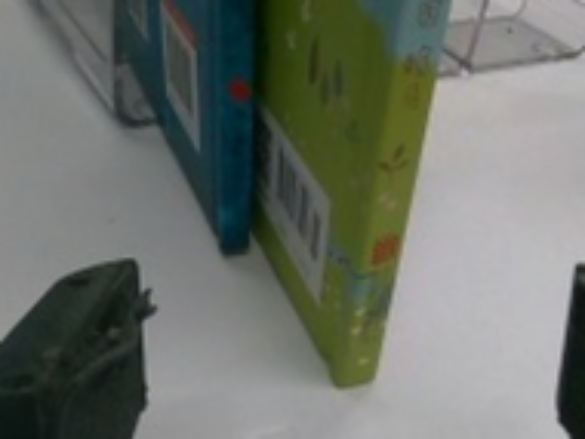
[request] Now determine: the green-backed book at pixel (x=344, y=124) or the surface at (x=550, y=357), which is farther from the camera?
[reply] surface at (x=550, y=357)
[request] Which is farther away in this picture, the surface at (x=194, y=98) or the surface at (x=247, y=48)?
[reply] surface at (x=194, y=98)
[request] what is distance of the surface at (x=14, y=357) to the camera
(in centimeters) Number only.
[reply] 7.3
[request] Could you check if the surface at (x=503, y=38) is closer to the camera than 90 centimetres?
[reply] Yes
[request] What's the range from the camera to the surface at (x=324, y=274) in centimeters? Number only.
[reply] 16.3
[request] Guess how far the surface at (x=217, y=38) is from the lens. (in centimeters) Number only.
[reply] 16.4
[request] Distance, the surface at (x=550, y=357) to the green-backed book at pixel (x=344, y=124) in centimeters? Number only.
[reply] 9.3
